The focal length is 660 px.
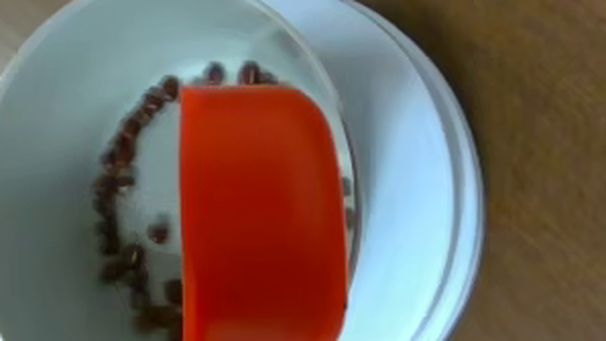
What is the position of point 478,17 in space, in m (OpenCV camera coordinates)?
(0.057, -0.051, 0.227)

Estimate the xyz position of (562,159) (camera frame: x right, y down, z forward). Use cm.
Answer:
(7.8, -0.4, 21.5)

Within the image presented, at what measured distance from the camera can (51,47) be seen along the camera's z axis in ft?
0.607

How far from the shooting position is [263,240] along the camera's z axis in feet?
0.351

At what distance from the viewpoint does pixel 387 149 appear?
0.191 metres

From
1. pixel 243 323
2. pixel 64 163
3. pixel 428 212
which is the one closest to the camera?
pixel 243 323

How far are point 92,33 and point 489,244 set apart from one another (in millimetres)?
140

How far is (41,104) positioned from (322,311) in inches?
5.09

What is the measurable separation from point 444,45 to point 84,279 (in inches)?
5.65

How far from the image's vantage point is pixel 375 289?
0.626 feet

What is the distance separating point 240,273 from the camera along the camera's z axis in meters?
0.106

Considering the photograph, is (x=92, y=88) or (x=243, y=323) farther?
(x=92, y=88)

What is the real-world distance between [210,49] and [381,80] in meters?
0.053

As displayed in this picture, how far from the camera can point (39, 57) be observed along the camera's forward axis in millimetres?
185

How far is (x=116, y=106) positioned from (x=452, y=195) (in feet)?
0.363

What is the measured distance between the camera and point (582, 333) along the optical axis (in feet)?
0.687

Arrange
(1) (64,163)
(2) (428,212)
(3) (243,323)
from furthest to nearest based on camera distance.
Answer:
(1) (64,163), (2) (428,212), (3) (243,323)

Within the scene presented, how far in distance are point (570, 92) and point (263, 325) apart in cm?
14.9

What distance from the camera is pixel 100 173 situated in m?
0.222

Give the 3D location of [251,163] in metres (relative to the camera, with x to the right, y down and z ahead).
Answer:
(-0.009, -0.001, 0.109)

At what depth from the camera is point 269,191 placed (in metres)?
0.109

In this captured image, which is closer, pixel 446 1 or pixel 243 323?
pixel 243 323
